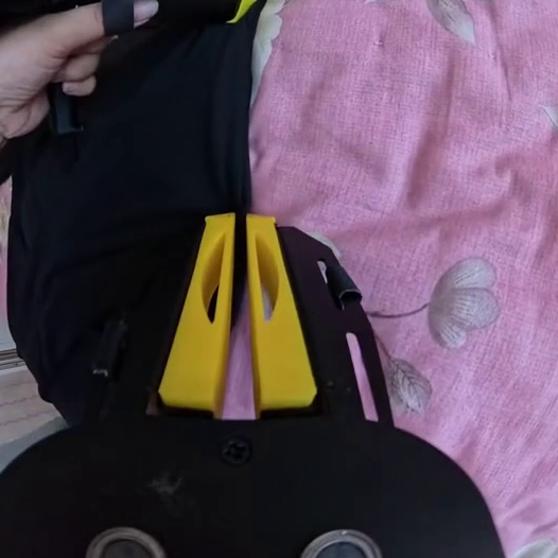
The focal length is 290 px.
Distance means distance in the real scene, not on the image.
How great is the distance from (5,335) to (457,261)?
2.129 m

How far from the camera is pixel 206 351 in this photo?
72 mm

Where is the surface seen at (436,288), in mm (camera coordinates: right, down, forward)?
(71, 6, 126)

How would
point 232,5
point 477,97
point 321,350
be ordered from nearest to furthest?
1. point 321,350
2. point 477,97
3. point 232,5

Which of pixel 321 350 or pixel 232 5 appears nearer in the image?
pixel 321 350

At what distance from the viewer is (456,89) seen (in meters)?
0.108

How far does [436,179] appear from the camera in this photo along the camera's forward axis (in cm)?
12.2

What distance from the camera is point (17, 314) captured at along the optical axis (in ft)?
1.077

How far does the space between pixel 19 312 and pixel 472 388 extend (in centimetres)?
48.8

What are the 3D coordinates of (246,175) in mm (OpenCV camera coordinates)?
(-18, -57, 157)

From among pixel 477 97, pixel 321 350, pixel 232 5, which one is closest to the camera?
pixel 321 350

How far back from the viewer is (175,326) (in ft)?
0.248

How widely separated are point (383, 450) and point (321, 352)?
0.092 feet

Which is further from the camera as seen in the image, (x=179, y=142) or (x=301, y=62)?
(x=179, y=142)

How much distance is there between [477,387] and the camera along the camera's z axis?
11.8 centimetres

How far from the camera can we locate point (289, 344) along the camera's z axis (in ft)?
0.248

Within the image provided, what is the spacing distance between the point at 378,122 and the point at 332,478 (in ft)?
0.462

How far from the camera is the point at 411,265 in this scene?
0.131 m

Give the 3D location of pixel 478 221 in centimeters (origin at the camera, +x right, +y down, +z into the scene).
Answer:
(9.1, -2.1, 11.6)

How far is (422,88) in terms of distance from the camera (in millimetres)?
115

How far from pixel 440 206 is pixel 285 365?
103 millimetres

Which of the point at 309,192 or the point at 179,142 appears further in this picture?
the point at 179,142

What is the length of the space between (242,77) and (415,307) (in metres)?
0.158
